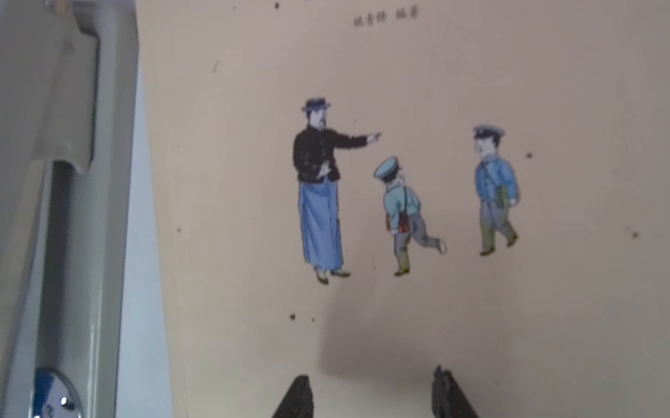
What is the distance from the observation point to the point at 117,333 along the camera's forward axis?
136 millimetres

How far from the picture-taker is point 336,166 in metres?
0.100

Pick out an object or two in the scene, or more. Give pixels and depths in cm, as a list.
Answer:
- grey stapler (5, 239): 10.7 cm

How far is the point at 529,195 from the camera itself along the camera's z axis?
0.272ft

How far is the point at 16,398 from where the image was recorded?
0.125m

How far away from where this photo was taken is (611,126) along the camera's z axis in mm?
75

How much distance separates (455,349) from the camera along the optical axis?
92 mm

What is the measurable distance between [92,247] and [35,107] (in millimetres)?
44

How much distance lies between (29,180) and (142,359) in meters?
0.064

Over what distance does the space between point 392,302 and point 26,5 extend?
4.89 inches

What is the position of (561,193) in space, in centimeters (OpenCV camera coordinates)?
(5.4, -0.3, 8.0)

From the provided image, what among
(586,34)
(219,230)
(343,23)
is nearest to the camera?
(586,34)

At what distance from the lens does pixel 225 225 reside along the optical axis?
0.114 metres

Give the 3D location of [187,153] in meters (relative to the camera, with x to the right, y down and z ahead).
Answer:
(-0.045, -0.016, 0.116)

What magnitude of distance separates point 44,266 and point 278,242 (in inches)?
3.27

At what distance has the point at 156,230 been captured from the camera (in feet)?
0.408

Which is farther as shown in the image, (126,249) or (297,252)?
(126,249)

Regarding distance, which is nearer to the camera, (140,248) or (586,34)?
(586,34)
